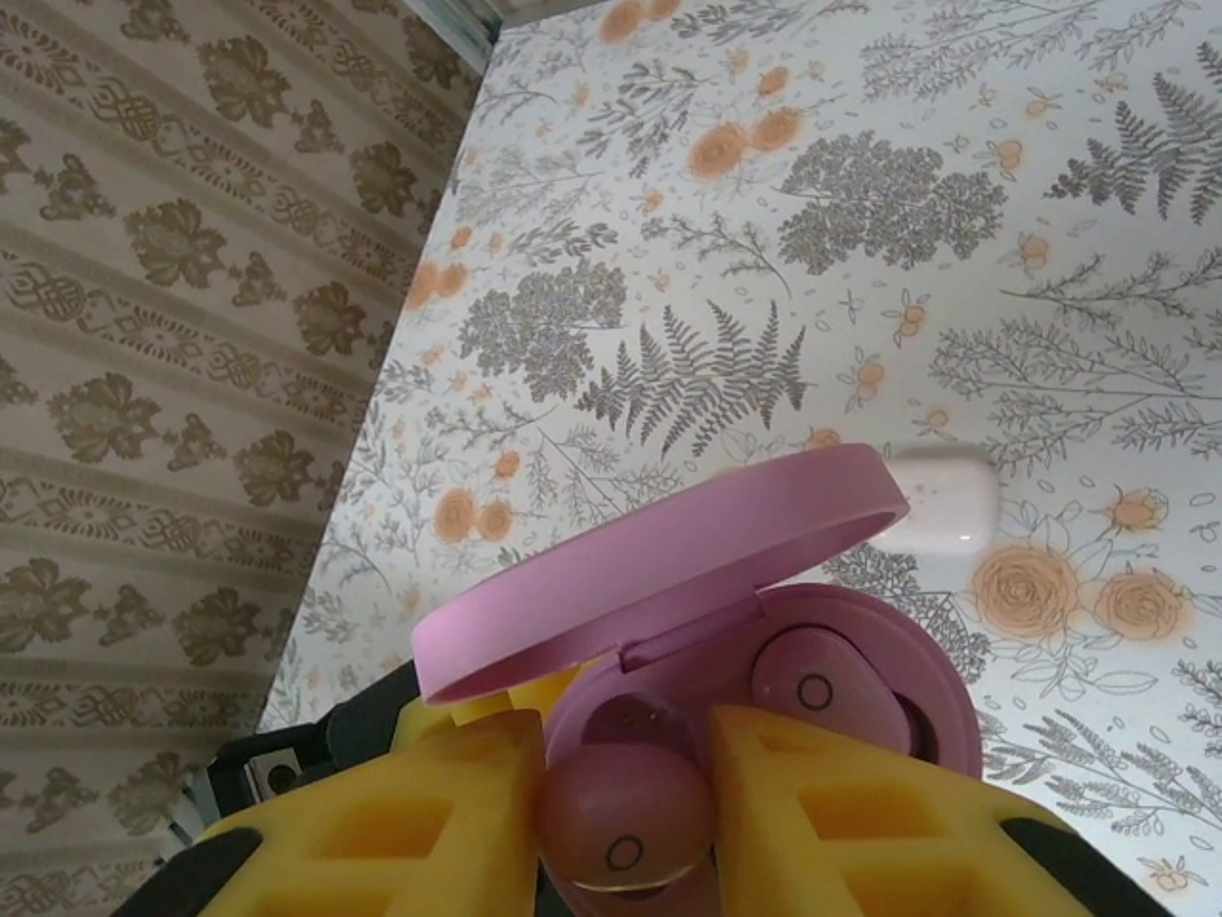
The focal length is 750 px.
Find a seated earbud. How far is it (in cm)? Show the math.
Position in the image: (625, 810)
Edge pixels: (537, 817), (715, 817)
Apparent size = 715 - 537 = 178 px
Real size ≈ 2.1 cm
Depth = focal length × real size / apparent size = 750 × 2.1 / 178 = 8.8 cm
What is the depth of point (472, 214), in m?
0.620
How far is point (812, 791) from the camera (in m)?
0.070
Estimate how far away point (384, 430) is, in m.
0.606
